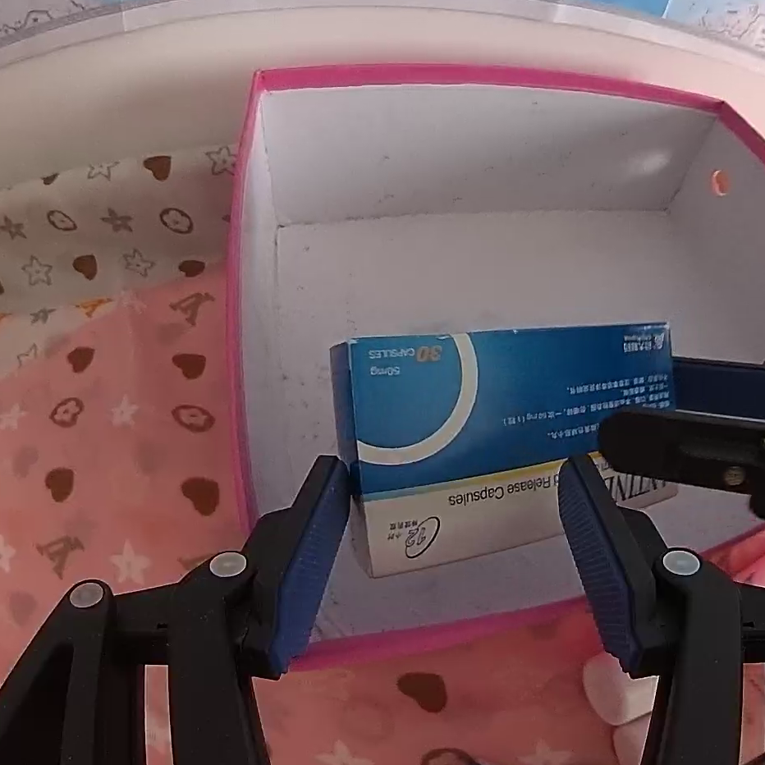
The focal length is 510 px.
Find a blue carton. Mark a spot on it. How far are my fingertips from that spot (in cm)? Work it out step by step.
Where the fingertips would meet: pixel (455, 467), depth ≈ 13.1 cm
Blue carton: pixel (455, 432), depth ≈ 12.0 cm
Forward = object depth - fingertip depth = 12.0 - 13.1 = -1.1 cm
Right of the fingertips ≈ 0.0 cm
Down from the fingertips ≈ -1.2 cm
Straight-line distance = √(forward² + right² + down²) = √((-1.1)² + 0.0² + (-1.2)²) = 1.6 cm
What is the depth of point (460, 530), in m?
0.118
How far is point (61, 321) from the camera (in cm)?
22.6
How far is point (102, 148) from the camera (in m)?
0.224
